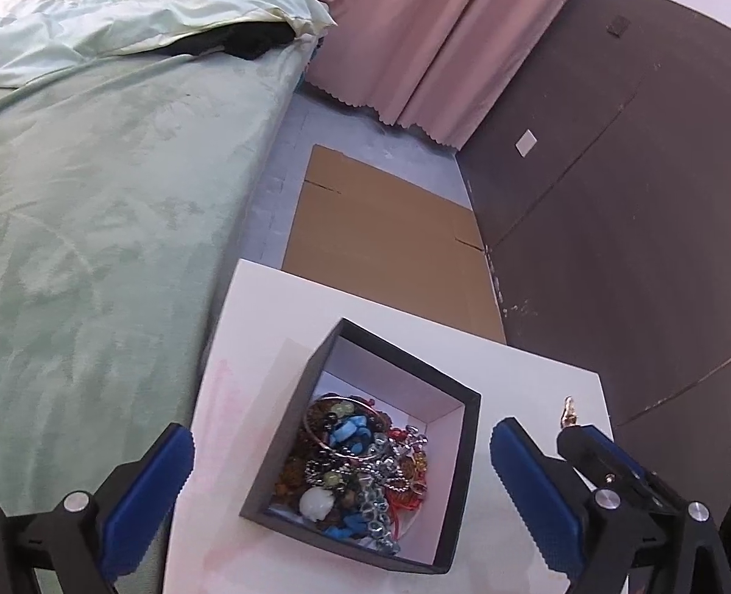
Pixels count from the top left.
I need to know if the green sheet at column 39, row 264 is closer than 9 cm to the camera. No.
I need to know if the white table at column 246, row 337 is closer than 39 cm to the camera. Yes.
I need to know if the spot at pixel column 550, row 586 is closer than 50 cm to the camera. Yes.
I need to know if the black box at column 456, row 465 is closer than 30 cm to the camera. Yes.
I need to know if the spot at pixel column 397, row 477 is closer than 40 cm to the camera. Yes.
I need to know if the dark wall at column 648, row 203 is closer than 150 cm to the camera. Yes.
